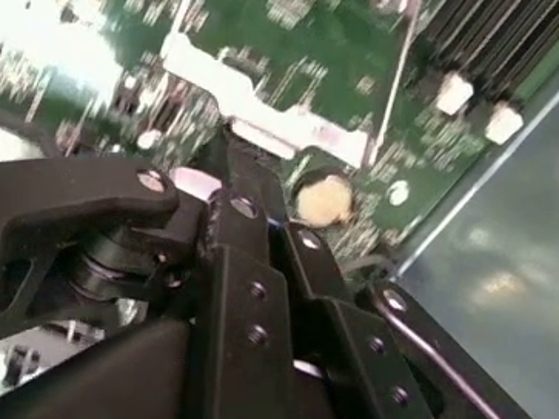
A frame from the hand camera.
How far is the surface at (304,378) from the surface at (2,361)? Give it in inches.
3.3 inches
How far is the surface at (319,270) from the surface at (142,54)? Give it in inches.
4.0 inches
How far is the surface at (495,50) from the surface at (471,19)? Give it in inches.
0.5 inches
For this image, determine the depth of the surface at (319,270). Give it in inches.
4.8 inches
Distance of the surface at (304,378) from the lens? Give it in inches.
3.7 inches
Is the surface at (455,26) nearer than 5 inches to the camera or not? True or false?
false
